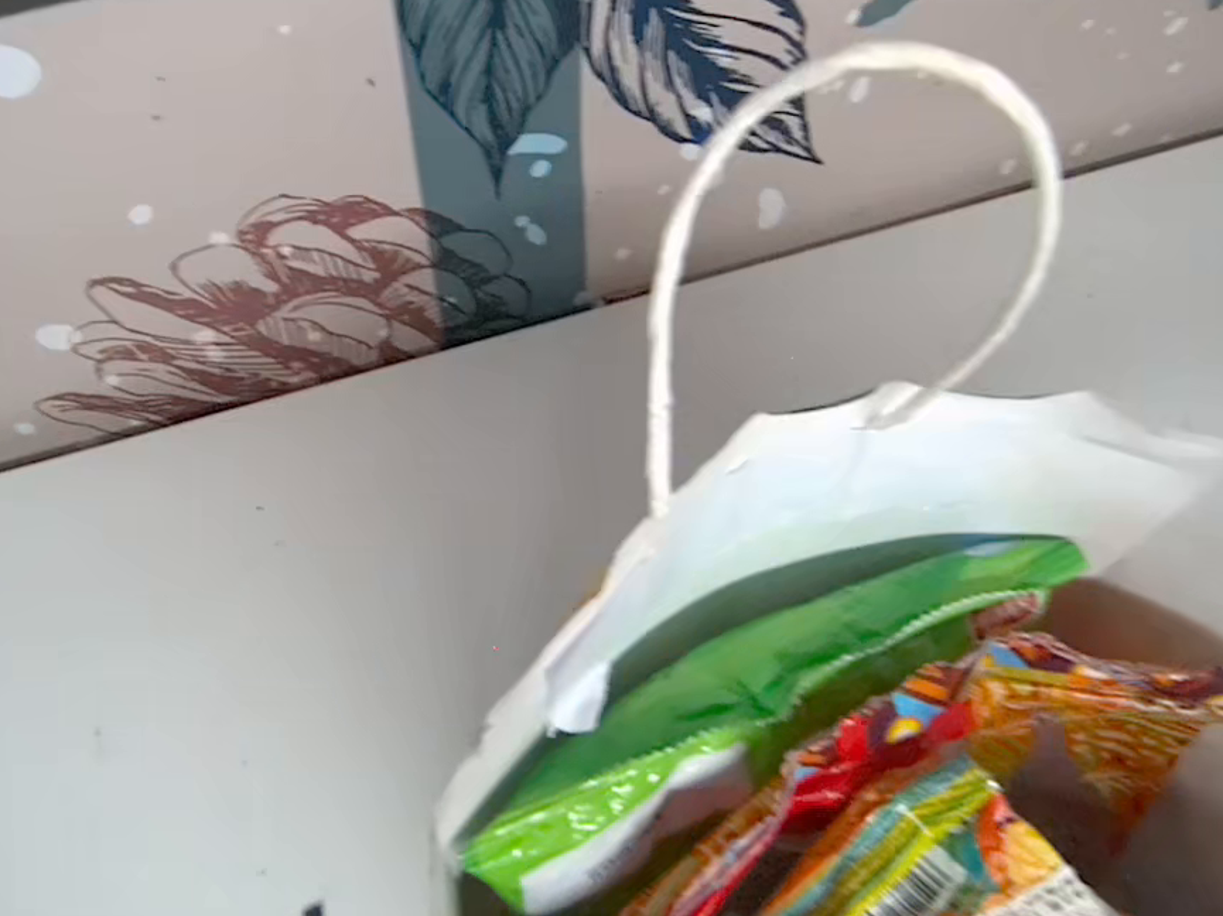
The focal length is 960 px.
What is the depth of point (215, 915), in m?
0.402
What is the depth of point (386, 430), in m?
0.515
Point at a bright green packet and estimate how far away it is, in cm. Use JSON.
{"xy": [694, 735], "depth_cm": 22.5}
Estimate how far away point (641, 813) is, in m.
0.225
